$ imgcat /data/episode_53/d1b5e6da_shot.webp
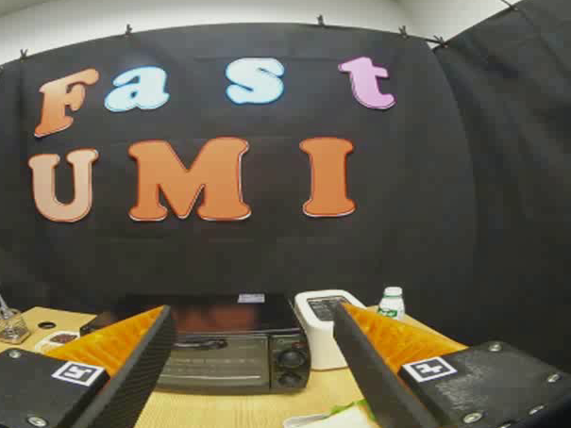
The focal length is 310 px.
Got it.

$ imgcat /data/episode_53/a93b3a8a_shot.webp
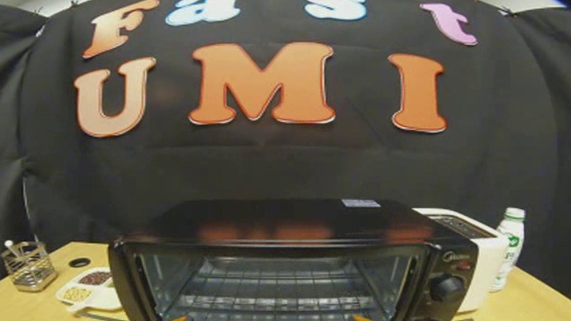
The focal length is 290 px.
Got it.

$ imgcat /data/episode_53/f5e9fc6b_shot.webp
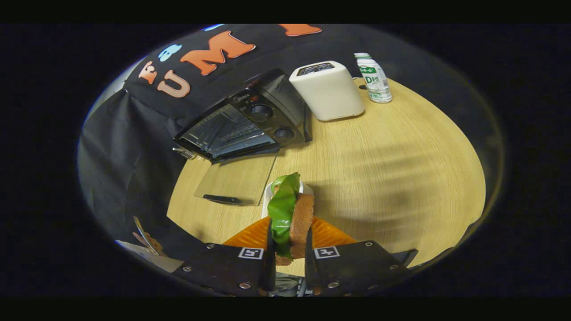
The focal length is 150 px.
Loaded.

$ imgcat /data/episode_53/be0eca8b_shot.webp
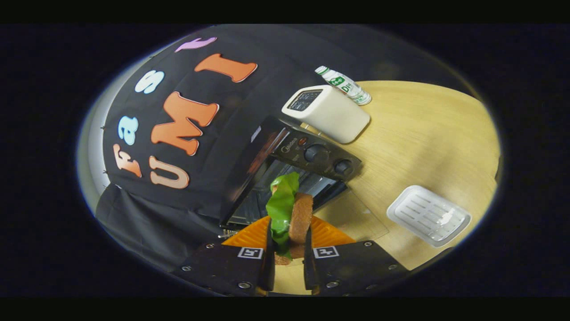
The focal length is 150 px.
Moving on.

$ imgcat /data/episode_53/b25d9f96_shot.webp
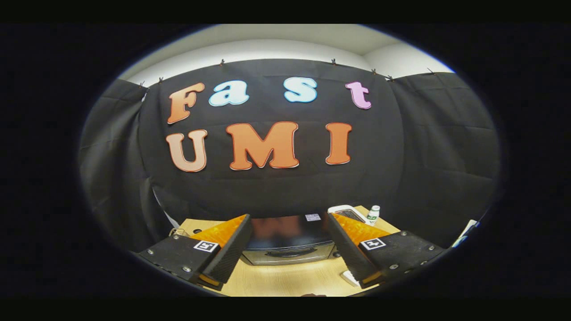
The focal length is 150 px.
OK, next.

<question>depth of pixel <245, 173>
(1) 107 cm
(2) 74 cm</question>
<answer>2</answer>
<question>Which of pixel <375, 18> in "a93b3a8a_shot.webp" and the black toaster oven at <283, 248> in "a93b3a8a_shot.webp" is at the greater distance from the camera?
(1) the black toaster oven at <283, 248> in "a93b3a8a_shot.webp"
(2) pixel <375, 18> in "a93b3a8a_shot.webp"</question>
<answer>2</answer>
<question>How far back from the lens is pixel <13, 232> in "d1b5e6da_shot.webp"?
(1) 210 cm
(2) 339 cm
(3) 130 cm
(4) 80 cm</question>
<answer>4</answer>
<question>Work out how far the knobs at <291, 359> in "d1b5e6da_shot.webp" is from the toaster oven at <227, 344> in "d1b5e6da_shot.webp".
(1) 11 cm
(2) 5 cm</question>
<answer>1</answer>
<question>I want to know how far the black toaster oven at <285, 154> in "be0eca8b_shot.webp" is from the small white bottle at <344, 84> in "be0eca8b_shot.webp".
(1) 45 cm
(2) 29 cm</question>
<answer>2</answer>
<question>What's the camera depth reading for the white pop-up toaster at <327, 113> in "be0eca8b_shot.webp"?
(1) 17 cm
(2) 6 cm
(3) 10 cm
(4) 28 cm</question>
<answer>4</answer>
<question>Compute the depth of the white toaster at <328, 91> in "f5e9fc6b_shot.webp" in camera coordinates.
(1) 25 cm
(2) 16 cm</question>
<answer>1</answer>
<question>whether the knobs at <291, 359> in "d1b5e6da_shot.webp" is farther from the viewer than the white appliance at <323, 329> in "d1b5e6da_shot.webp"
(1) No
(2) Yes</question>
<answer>1</answer>
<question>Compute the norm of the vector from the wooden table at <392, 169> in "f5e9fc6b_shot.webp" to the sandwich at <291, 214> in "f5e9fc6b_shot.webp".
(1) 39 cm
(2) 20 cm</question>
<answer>2</answer>
